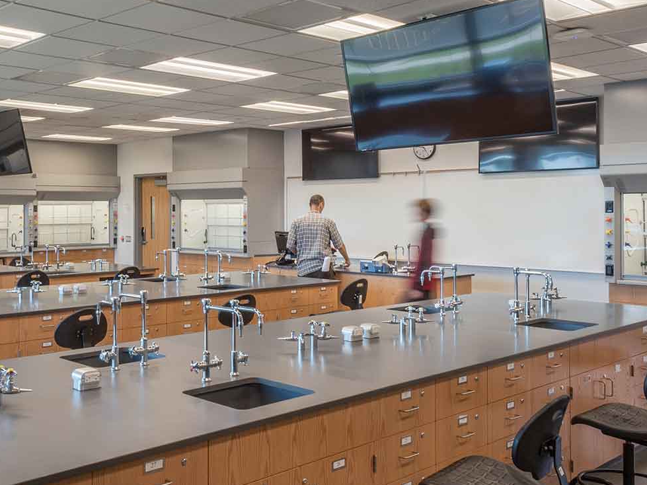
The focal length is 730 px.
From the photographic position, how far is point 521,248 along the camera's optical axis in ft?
30.7

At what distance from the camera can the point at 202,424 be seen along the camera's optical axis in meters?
2.36

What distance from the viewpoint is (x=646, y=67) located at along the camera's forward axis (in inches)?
284

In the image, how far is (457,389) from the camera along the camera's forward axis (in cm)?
352

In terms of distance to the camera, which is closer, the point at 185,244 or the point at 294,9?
the point at 294,9

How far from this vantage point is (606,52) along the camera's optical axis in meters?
6.45

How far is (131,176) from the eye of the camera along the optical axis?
1254 centimetres

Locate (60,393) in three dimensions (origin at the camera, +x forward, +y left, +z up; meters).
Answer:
(2.68, 1.02, -0.58)

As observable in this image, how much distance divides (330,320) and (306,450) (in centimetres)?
248

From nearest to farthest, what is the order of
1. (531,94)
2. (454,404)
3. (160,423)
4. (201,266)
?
(160,423), (454,404), (531,94), (201,266)

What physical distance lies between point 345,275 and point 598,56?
12.0ft

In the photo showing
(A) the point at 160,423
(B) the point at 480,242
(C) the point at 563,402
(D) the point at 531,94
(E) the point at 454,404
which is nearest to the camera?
(A) the point at 160,423

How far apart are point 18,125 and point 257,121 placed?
3961 mm

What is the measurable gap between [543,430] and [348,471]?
708mm

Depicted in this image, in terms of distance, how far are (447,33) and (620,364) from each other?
2.37 meters

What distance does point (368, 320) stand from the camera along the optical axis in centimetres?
497

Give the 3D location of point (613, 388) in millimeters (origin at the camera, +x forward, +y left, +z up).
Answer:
(4987, -1724, -912)

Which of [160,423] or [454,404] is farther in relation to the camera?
[454,404]

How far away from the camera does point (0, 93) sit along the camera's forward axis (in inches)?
286

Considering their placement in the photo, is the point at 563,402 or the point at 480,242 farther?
the point at 480,242

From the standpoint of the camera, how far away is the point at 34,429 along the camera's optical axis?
2193 millimetres

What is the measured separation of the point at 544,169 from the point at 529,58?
16.7 feet

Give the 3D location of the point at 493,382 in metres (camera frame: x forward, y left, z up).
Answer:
(3.79, -0.78, -0.68)
